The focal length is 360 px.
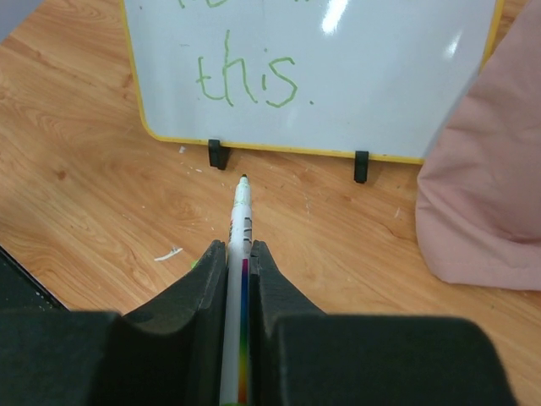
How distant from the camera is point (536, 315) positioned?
30.6 cm

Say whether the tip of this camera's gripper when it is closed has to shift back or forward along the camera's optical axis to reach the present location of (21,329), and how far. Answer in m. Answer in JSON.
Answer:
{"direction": "back", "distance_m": 0.116}

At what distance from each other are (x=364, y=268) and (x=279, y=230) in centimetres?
9.3

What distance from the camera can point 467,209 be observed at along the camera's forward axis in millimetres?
306

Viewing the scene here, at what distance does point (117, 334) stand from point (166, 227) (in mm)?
389

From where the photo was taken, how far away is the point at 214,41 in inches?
13.94

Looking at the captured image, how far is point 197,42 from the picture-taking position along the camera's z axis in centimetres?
36.0

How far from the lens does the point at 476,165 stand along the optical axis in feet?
0.921

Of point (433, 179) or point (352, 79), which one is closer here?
point (433, 179)

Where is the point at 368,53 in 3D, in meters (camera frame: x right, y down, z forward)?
(0.085, -0.130, 0.318)

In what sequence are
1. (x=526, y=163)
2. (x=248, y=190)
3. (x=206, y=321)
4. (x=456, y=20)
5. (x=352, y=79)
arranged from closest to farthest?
(x=206, y=321) < (x=248, y=190) < (x=526, y=163) < (x=456, y=20) < (x=352, y=79)

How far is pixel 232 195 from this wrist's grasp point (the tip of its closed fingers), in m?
0.263

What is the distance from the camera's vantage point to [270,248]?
37.4 centimetres

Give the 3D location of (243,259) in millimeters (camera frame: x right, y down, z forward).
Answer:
(-9, 19, 120)

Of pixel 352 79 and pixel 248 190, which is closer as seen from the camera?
pixel 248 190

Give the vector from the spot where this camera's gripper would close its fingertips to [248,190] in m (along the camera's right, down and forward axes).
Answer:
(0.001, -0.025, 0.035)

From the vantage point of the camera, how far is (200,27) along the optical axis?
0.352m

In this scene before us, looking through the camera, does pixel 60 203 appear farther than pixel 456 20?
Yes

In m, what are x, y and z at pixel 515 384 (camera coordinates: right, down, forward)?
(0.190, 0.141, 0.290)

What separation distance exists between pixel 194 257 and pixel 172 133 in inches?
5.84

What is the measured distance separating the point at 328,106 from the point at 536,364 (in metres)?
0.274

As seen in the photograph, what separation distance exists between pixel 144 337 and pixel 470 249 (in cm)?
32.1

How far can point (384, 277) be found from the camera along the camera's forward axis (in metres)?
0.341

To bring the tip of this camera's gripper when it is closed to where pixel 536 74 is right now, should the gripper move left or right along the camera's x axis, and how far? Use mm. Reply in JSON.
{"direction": "right", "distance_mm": 162}

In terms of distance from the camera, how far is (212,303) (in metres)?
0.082

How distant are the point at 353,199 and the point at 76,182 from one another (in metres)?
0.350

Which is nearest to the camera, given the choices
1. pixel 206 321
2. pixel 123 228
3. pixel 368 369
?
pixel 368 369
